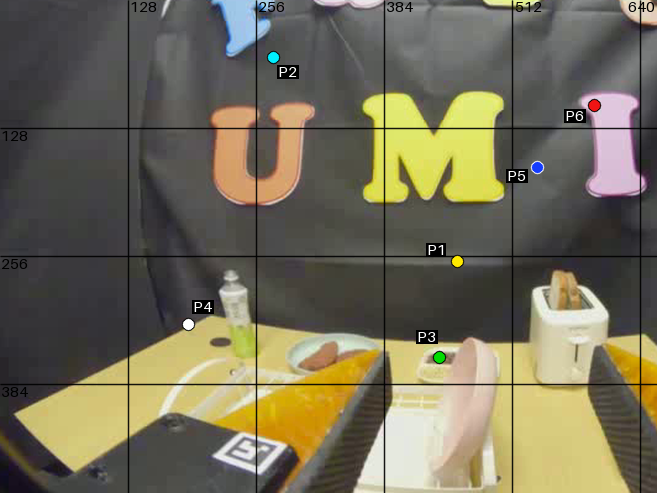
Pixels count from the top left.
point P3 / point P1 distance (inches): 11
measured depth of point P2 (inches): 39
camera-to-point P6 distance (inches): 29
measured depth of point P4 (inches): 47
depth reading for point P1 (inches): 35
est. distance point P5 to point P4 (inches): 44
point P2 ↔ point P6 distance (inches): 34
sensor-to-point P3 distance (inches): 30
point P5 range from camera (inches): 32
